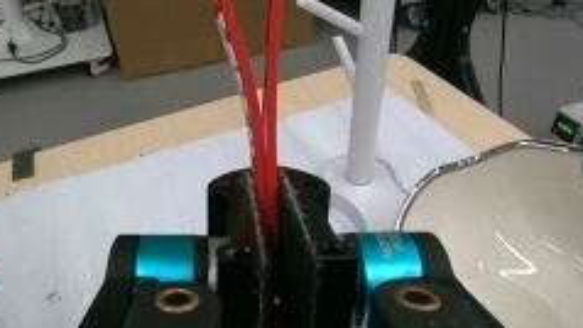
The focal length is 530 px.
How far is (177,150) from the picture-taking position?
0.482 m

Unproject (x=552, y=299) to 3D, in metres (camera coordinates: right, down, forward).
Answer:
(0.143, 0.076, 0.316)

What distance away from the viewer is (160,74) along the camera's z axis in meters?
1.891

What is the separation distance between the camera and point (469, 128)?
21.21 inches

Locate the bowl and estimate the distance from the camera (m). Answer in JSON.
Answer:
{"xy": [547, 255], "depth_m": 0.323}

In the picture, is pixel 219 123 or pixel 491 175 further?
pixel 219 123

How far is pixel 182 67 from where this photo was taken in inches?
75.98

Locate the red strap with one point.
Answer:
(273,50)

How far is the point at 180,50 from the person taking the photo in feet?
6.212

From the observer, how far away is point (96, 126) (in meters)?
1.617

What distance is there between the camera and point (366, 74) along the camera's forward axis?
0.370 metres

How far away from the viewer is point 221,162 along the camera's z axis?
0.470 metres

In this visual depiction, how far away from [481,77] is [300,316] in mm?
1945

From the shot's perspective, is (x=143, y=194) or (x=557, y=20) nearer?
(x=143, y=194)

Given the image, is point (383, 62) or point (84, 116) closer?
point (383, 62)

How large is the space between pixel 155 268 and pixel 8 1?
2.136 m

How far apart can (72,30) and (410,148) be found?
183.8 centimetres

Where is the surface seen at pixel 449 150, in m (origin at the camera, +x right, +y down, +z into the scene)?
(0.132, -0.011, 0.483)

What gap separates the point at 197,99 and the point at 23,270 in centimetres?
142.7
